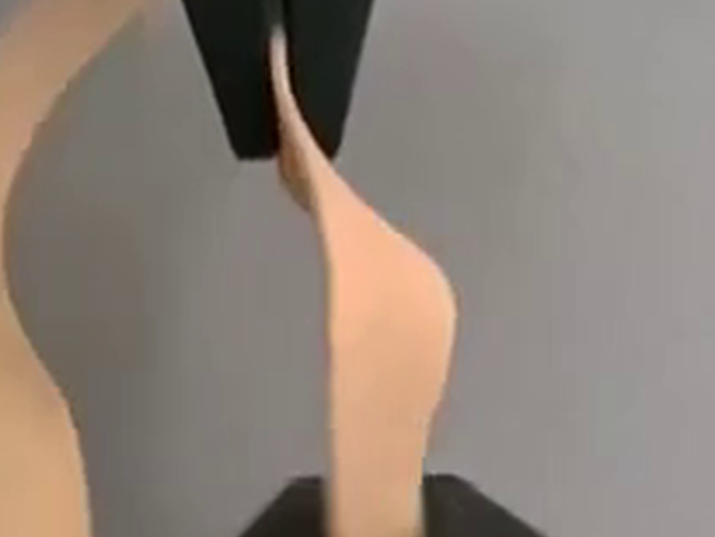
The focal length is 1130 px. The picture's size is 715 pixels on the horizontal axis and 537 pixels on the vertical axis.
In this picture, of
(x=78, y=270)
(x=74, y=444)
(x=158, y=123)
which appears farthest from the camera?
(x=158, y=123)

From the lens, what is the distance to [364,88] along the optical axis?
211 millimetres

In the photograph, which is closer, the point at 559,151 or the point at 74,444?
the point at 74,444

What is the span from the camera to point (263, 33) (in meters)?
0.107

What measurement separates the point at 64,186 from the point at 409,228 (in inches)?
2.27

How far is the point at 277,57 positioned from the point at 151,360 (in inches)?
2.87

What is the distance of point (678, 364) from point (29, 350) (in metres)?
0.099

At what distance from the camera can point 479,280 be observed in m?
0.185

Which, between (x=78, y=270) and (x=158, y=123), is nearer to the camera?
(x=78, y=270)

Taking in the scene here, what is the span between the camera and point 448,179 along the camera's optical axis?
0.651 ft

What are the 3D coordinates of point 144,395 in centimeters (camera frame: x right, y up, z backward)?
(-3.1, -1.9, -16.4)

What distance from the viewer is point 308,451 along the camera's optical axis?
16.1 centimetres

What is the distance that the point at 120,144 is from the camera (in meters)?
0.195

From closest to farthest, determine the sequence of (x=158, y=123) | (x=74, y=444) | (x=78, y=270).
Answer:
(x=74, y=444), (x=78, y=270), (x=158, y=123)

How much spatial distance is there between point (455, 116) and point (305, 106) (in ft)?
0.338

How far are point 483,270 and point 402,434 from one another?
8.7 cm

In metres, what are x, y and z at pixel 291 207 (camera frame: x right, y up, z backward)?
(-0.011, 0.010, -0.190)

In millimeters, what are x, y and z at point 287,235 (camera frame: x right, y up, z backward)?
(-12, 5, -186)

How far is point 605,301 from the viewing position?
7.28 inches

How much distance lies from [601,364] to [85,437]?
7.8 cm

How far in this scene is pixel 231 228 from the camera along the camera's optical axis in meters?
0.186

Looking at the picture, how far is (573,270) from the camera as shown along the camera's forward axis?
0.189 m
